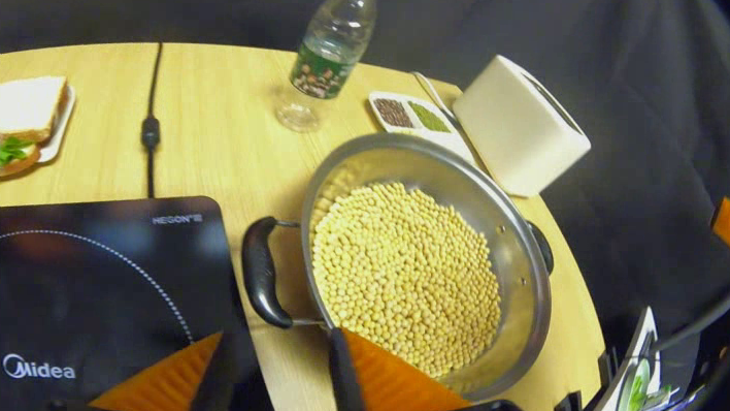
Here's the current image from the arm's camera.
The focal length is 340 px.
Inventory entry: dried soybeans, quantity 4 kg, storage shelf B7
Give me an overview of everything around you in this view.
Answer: A light wooden table holds a large metal pot of pale yellow beans, with a black Midea cooktop to its left. Around them are a sandwich on a white plate, a clear bottle with a green label, a small white divided dish and a white toaster-like appliance. Dark fabric surrounds the table, and your orange-tipped gripper fingers show at the bottom.
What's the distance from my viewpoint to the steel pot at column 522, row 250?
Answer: 325 mm.
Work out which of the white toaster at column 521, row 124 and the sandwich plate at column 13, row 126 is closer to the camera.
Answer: The sandwich plate.
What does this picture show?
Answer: It shows a wooden table with a metal pot of yellowish beans beside a black cooktop, along with a sandwich, a bottle and a few other kitchen items.
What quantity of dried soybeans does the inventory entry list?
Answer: The entry lists 4 kg of dried soybeans.
